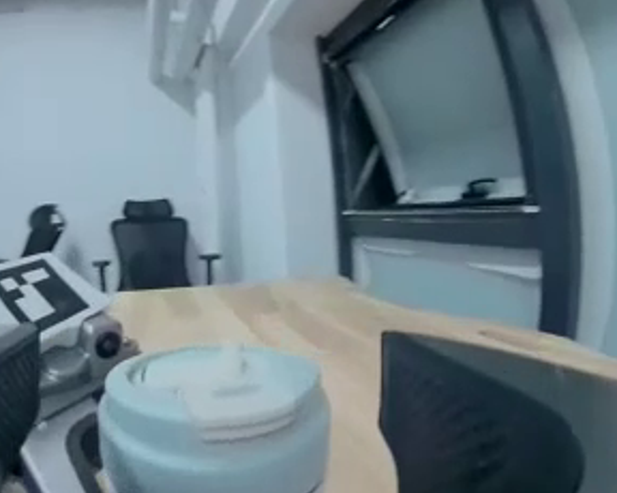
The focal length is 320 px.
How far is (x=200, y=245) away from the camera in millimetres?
2264

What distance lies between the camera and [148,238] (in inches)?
74.58

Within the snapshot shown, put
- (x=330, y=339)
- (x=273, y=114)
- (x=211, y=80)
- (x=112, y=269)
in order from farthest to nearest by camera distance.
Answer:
(x=112, y=269) → (x=211, y=80) → (x=273, y=114) → (x=330, y=339)

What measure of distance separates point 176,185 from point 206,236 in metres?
0.538

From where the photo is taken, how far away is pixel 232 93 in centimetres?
190.3

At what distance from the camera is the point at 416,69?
1.187 metres

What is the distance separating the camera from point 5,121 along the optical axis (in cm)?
147.2

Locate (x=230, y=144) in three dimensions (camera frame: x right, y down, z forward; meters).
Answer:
(-0.477, -0.643, 1.937)

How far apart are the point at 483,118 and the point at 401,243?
53.2 cm

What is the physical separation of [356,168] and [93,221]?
175.5 cm

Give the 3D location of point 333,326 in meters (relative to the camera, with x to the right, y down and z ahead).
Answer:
(0.052, 0.161, 0.676)

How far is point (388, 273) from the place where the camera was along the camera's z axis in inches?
55.52

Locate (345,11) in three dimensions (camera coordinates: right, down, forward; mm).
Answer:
(223, -980, 1200)

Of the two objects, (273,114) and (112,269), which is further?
(112,269)

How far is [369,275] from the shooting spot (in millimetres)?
1521

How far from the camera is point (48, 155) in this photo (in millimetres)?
1677

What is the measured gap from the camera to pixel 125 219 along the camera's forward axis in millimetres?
1848

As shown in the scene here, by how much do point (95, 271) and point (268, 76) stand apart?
1.743m

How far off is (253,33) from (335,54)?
48.2 centimetres

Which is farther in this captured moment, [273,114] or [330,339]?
[273,114]

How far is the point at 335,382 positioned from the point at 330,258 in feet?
3.539

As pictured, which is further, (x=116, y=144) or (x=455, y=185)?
(x=116, y=144)

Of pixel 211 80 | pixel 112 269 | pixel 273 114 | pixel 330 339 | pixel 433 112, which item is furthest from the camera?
pixel 112 269
